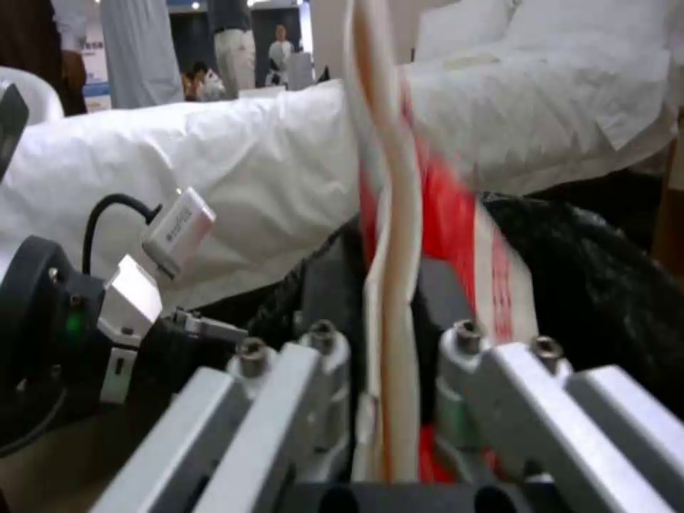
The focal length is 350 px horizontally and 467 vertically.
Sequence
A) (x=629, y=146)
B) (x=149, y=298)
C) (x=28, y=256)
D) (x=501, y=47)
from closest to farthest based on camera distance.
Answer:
(x=28, y=256), (x=149, y=298), (x=629, y=146), (x=501, y=47)

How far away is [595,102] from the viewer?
816mm

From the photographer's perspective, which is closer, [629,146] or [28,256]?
[28,256]

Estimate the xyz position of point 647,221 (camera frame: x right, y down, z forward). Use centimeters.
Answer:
(91.8, -7.7, 104.0)

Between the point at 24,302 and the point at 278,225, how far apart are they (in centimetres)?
42.4

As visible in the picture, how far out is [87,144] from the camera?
508 mm

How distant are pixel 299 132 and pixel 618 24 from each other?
3.589ft

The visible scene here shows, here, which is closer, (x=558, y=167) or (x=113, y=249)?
(x=113, y=249)

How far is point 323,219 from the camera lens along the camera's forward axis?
0.606m

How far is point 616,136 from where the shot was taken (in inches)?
31.71

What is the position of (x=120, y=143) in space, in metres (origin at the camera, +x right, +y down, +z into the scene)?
(-0.332, -0.126, 0.517)

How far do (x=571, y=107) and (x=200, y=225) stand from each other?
89.7 cm

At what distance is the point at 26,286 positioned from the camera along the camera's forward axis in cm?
17.0

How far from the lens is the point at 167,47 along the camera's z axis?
1.851 metres

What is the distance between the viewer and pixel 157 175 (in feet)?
1.713

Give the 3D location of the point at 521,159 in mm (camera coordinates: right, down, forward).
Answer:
(397, -162, 770)

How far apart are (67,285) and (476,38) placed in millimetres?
1864

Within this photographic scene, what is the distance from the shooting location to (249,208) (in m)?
0.565

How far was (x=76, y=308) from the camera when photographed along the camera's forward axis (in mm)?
186

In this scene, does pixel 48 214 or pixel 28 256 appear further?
pixel 48 214

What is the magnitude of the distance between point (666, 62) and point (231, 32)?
2.521m

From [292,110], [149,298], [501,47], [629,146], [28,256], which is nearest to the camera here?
[28,256]

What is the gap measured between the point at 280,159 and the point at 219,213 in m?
0.119
